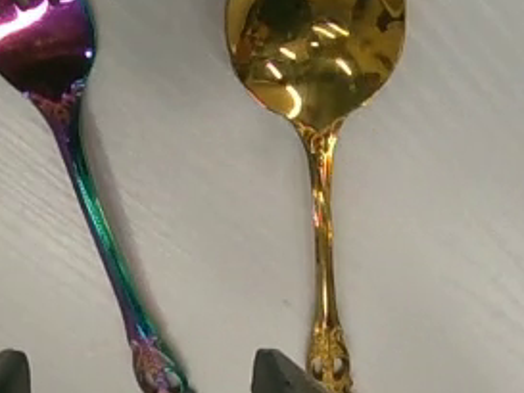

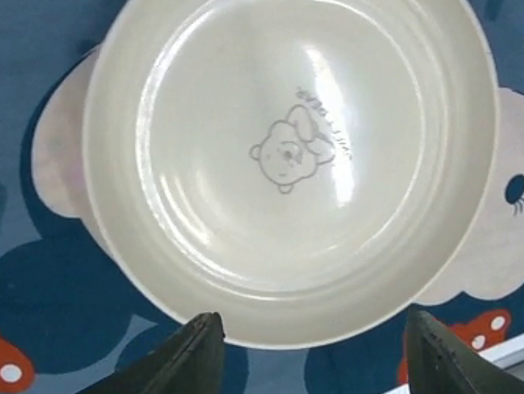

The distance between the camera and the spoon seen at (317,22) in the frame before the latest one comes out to 141 millimetres.
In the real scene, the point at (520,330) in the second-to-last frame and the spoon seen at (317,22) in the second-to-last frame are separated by 111 millimetres, point to point.
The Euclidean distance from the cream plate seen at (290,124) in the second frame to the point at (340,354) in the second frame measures 136 millimetres.
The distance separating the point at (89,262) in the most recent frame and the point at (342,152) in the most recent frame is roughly 134 millimetres.
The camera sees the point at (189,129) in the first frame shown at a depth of 175 millimetres.
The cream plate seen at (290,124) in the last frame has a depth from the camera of 284 millimetres.
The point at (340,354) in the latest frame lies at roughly 327 millimetres from the camera.
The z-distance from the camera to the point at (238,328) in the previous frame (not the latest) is 209 millimetres.
